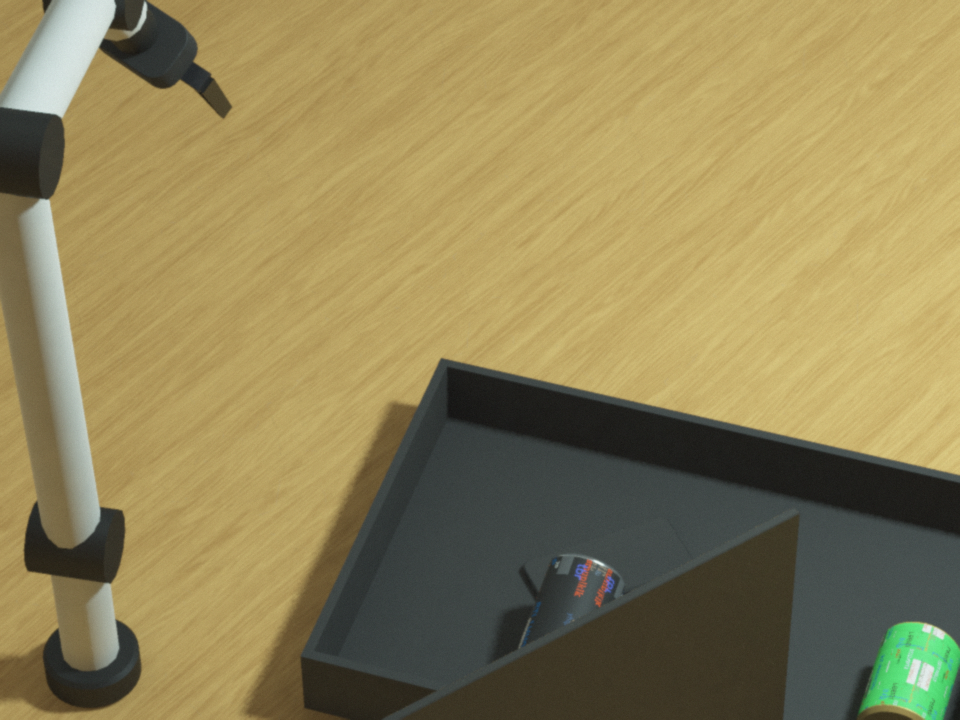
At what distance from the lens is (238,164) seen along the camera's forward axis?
12.186 feet

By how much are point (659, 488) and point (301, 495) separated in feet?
1.15

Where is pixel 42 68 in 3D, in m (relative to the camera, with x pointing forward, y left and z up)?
(2.791, 0.354, 0.236)

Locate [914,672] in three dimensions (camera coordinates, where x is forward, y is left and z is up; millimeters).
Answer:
(3110, -392, -282)

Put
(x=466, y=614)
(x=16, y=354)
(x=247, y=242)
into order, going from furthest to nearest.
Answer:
(x=247, y=242), (x=466, y=614), (x=16, y=354)

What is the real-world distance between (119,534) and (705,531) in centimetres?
59.2

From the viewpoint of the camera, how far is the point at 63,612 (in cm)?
312.5

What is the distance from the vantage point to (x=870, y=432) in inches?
134.83

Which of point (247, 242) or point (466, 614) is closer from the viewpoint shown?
point (466, 614)

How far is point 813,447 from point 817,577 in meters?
0.12

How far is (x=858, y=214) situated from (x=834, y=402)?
279 mm

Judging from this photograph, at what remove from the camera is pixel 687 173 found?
3696mm

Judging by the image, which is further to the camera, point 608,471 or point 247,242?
point 247,242

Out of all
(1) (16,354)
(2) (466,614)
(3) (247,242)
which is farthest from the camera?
(3) (247,242)

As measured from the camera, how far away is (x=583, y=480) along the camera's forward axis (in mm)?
3380

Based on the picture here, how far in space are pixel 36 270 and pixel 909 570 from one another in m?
0.96

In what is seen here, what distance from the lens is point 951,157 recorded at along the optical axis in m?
3.71

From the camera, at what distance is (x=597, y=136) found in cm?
373.9

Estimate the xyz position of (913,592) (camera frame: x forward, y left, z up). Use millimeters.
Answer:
(3273, -412, -221)

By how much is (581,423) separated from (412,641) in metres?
0.30

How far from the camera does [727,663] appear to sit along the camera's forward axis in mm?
2830

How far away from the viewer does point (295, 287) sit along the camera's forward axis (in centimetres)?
358.0

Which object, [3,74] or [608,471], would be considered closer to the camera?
[608,471]
